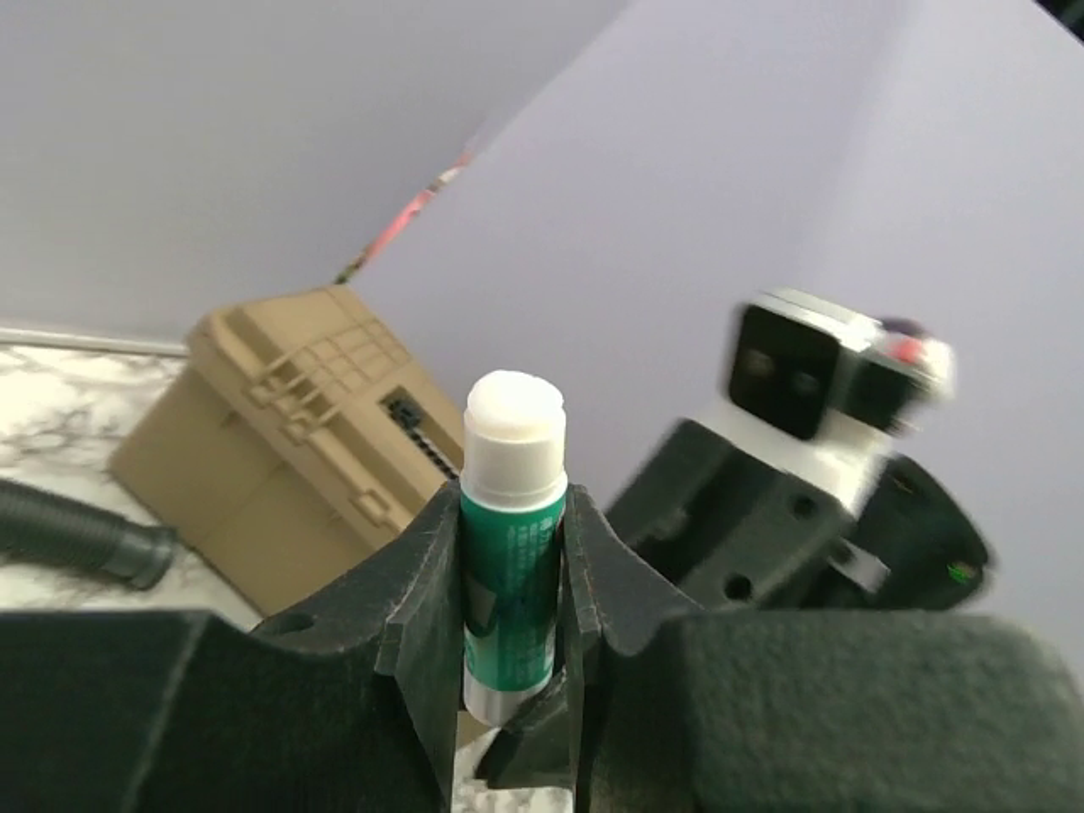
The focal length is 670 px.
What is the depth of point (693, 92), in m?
0.778
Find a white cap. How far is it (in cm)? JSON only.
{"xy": [514, 419], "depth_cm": 11.1}
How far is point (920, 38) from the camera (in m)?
0.707
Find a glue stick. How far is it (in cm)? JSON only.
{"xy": [514, 481], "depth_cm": 11.5}
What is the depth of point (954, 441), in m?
0.721
